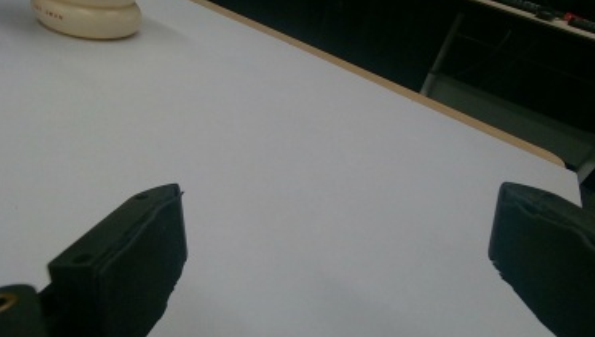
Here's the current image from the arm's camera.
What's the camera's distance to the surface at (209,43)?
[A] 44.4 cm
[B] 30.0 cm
[A]
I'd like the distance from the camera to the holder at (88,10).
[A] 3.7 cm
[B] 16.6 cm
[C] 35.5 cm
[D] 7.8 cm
[C]
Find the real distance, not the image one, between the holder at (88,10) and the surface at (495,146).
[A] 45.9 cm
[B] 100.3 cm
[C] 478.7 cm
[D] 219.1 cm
[A]
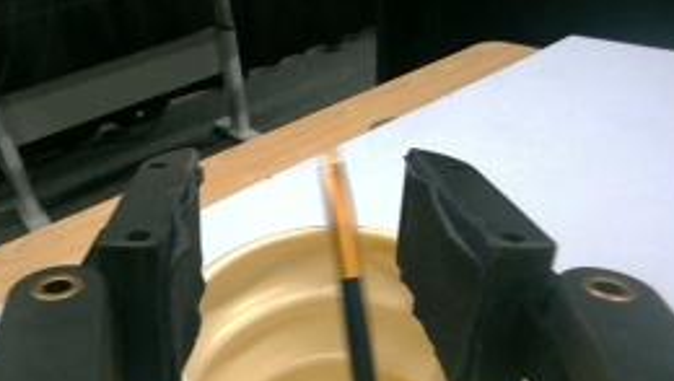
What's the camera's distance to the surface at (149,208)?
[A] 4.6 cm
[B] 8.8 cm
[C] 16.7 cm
[B]
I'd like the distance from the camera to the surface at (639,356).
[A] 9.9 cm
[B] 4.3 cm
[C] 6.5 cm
[C]
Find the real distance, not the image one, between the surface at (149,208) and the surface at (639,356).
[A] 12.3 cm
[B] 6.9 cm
[B]
